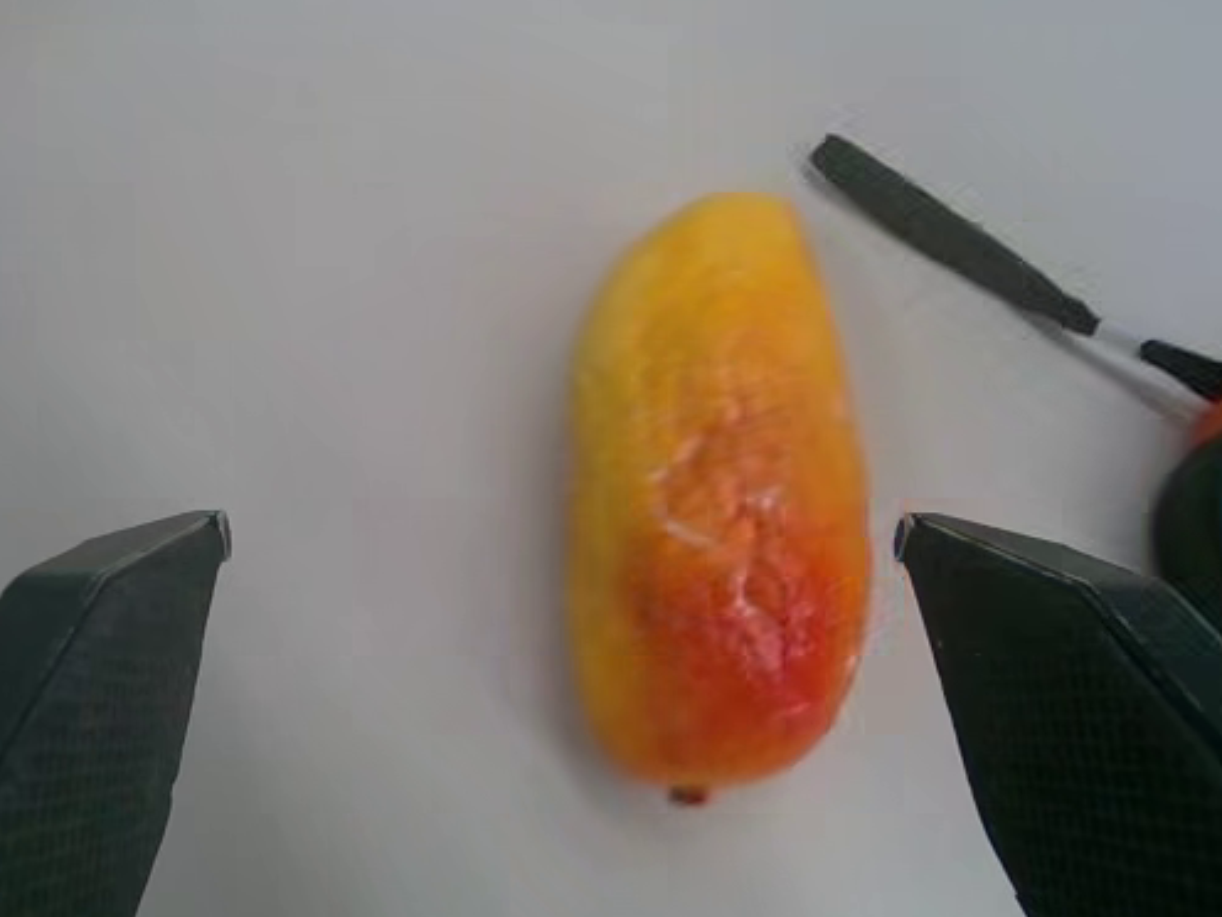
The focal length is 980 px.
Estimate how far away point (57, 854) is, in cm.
6.4
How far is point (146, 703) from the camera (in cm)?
7.9
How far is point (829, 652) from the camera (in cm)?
14.8
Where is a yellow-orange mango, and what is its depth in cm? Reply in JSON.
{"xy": [720, 558], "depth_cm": 14.7}
